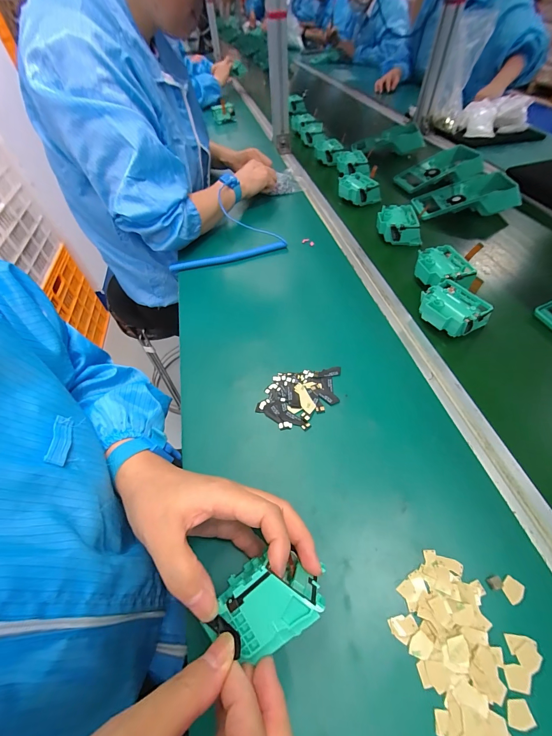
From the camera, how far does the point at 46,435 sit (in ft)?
0.685

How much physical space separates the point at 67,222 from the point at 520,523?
1601 mm

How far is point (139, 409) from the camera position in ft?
1.028

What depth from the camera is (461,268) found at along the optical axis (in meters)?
0.449

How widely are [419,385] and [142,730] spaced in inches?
14.03

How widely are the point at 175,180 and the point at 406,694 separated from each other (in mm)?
668

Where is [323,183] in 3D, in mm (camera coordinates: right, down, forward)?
(128, -498, 789)

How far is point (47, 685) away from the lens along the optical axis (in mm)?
163

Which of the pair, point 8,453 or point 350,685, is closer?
point 8,453

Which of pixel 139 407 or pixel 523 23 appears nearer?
pixel 139 407

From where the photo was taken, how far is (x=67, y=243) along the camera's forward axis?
4.066ft

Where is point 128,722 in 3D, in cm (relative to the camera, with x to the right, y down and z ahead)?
(-6.7, 16.0, 13.2)

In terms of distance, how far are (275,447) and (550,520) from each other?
0.262 m

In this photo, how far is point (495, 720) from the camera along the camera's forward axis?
19.6cm

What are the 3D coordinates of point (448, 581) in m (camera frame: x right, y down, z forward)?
(0.142, 0.176, 0.241)

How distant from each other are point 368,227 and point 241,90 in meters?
1.392

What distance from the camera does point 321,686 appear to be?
213mm

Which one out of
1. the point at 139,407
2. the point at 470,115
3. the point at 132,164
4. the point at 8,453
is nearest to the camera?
the point at 8,453

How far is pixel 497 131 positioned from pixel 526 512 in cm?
118.9

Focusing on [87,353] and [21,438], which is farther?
[87,353]

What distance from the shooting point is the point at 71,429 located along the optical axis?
0.741 ft

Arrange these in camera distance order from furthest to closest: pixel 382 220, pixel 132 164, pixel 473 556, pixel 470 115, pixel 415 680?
pixel 470 115
pixel 382 220
pixel 132 164
pixel 473 556
pixel 415 680

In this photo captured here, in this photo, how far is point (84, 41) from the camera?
0.376 meters
